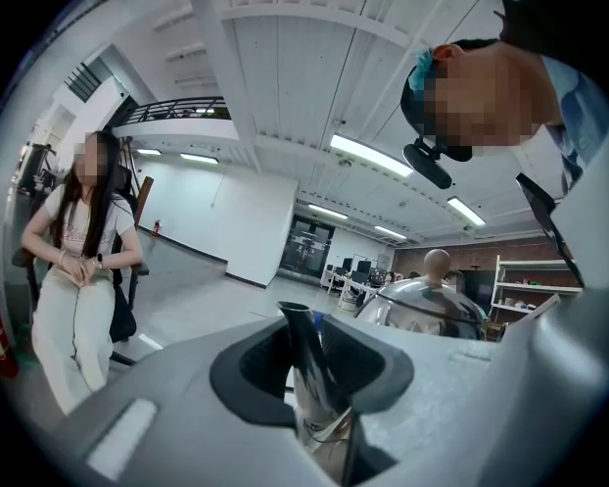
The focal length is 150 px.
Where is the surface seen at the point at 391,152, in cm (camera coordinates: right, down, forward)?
(131.8, -139.9, 186.2)

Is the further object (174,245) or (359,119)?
(174,245)

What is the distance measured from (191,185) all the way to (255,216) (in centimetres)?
200.2

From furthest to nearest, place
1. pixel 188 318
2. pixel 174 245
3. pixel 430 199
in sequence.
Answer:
1. pixel 174 245
2. pixel 430 199
3. pixel 188 318

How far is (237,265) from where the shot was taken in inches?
128.25

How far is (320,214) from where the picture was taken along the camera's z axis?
4.909 metres

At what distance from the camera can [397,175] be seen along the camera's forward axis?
2317 mm

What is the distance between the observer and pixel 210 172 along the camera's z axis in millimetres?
3308

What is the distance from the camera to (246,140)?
86.90 inches

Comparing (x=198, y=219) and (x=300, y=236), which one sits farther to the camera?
(x=300, y=236)

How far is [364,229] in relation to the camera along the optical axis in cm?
484.9

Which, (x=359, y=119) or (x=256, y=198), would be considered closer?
(x=359, y=119)

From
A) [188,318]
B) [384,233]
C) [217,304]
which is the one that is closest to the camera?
[188,318]

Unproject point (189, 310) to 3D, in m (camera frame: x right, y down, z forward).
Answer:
(-1.420, 0.820, 1.481)

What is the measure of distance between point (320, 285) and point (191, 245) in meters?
4.053

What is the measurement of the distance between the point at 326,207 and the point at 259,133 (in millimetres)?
2711

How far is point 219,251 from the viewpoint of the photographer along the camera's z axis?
10.583ft

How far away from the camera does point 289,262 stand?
16.310 feet

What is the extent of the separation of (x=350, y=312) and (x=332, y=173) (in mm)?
3167

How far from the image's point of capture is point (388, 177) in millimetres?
2456

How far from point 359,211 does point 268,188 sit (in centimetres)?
276.9

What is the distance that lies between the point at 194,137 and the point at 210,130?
47.3cm

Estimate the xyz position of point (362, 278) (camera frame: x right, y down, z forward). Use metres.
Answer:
(1.217, 0.741, 2.938)
